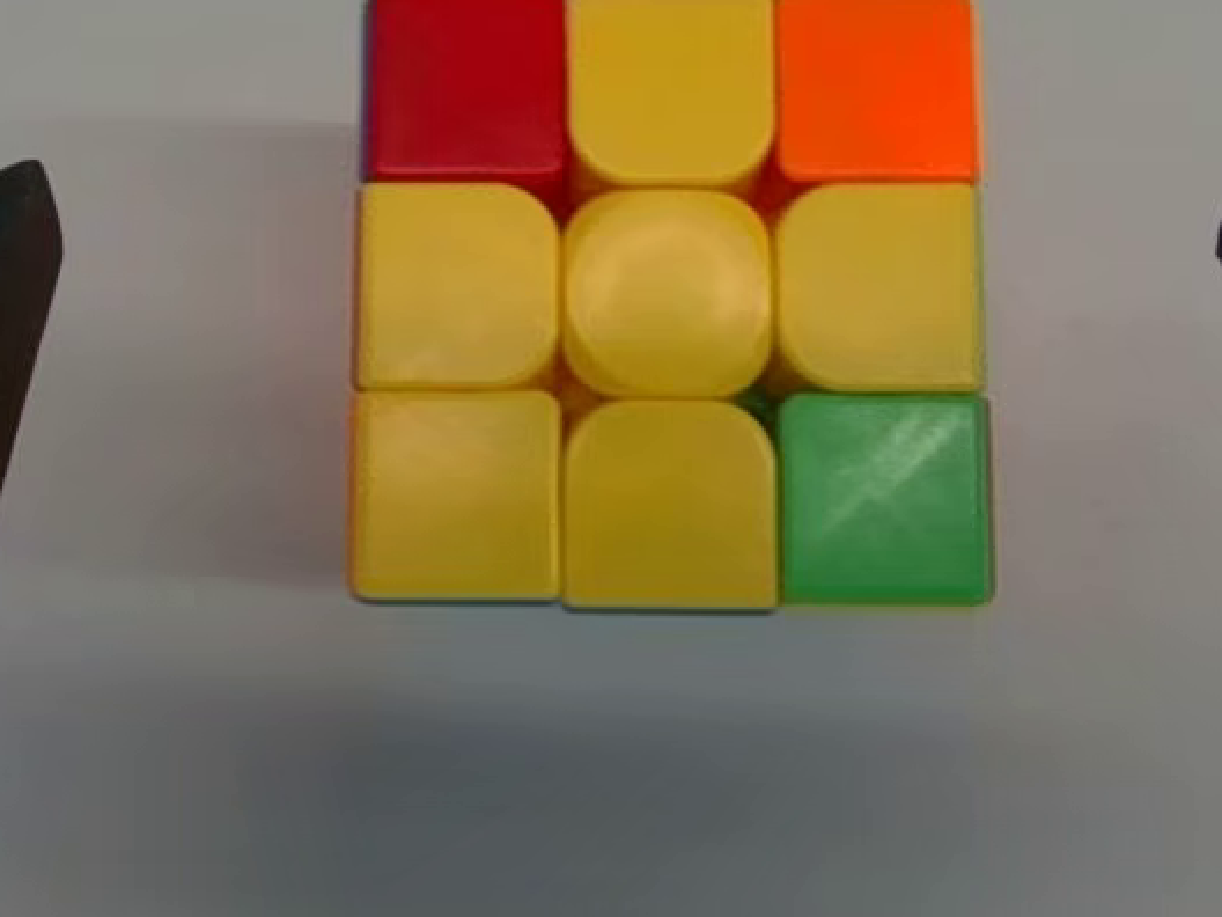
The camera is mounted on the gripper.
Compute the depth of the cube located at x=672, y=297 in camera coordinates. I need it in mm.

approximately 138 millimeters

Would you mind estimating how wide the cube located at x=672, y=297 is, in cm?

approximately 1.9 centimeters

